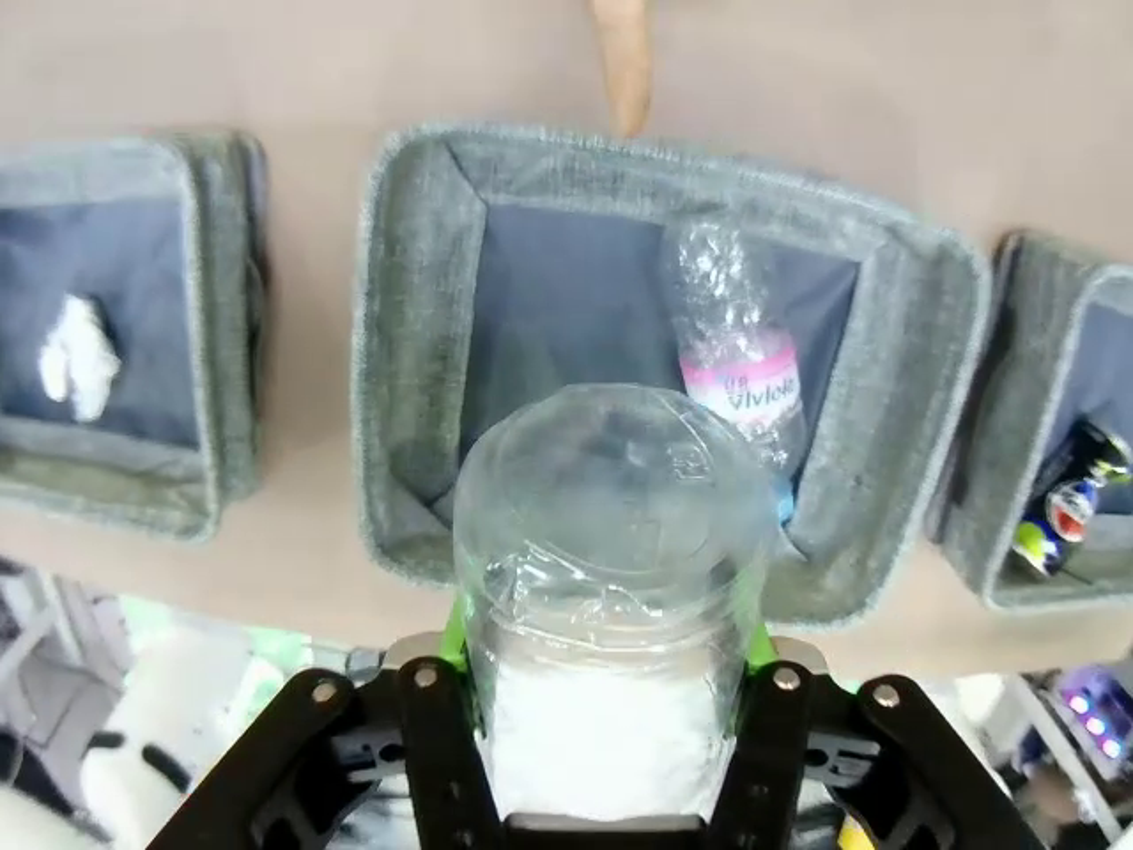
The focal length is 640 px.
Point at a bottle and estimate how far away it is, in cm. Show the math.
Location: (733, 344)
Edges: (681, 359), (792, 339)
Size in the image = sqrt((792 - 681)^2 + (359 - 339)^2) = 113 px
Actual size: about 5.7 cm
Depth = focal length * actual size / size in the image = 640 * 5.7 / 113 = 32.3 cm
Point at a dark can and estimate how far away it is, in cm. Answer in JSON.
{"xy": [1091, 459], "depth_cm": 34.0}
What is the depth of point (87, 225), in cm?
30.5
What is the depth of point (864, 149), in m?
0.306
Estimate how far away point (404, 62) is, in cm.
28.8
